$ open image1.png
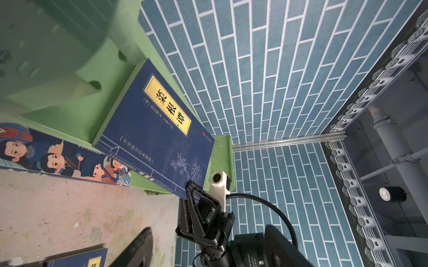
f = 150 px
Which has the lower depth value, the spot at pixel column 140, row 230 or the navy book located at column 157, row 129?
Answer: the navy book located at column 157, row 129
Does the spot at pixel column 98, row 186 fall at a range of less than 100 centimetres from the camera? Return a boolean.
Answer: true
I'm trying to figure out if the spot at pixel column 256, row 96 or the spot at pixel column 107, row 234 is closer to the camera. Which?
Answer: the spot at pixel column 107, row 234
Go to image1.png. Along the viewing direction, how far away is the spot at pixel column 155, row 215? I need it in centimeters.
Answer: 66.0 centimetres
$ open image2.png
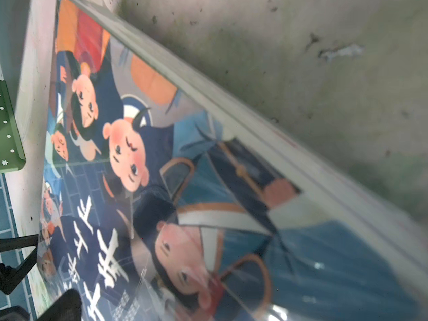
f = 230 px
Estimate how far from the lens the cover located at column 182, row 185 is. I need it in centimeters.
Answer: 8.2 centimetres
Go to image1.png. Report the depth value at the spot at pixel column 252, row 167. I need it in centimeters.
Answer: 89.8 centimetres
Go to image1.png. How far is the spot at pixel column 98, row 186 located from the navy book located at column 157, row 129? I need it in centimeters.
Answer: 36.0 centimetres
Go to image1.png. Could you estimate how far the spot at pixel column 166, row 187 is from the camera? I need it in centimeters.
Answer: 19.9 centimetres
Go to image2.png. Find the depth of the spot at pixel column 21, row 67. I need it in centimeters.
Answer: 32.5 centimetres
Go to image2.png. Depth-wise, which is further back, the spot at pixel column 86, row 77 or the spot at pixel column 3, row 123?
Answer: the spot at pixel column 3, row 123
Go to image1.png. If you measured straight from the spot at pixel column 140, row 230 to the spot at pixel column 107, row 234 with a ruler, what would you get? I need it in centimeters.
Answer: 14.4 centimetres
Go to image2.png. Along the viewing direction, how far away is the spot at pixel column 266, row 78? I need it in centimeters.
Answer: 9.5 centimetres
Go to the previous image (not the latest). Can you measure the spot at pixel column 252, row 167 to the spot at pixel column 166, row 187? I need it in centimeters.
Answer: 77.3 centimetres
